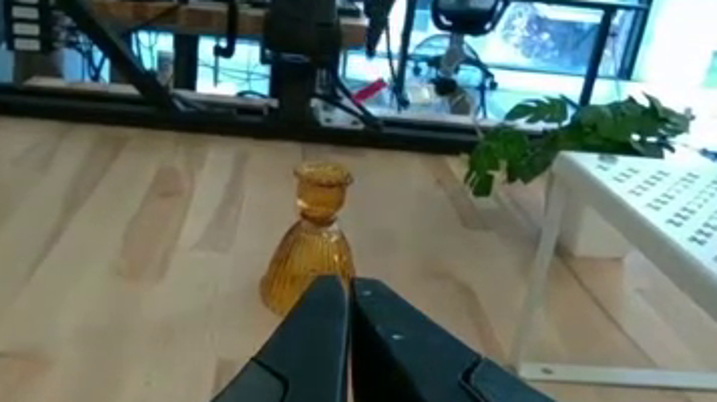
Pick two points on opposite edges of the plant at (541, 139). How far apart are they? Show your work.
Actual span ~ 16.2 cm
Edges: (471, 156), (672, 110)
Apparent span = sqrt((672 - 471)**2 + (156 - 110)**2) = 206 px
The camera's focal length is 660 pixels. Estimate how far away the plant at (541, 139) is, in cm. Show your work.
Depth = focal length * actual span / apparent span = 660 * 16.2 / 206 = 51.9 cm
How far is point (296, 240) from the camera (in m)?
0.432
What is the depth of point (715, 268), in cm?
22.9
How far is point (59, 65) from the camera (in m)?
0.790
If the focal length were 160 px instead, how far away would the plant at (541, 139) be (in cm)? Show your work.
Depth = focal length * actual span / apparent span = 160 * 16.2 / 206 = 12.6 cm
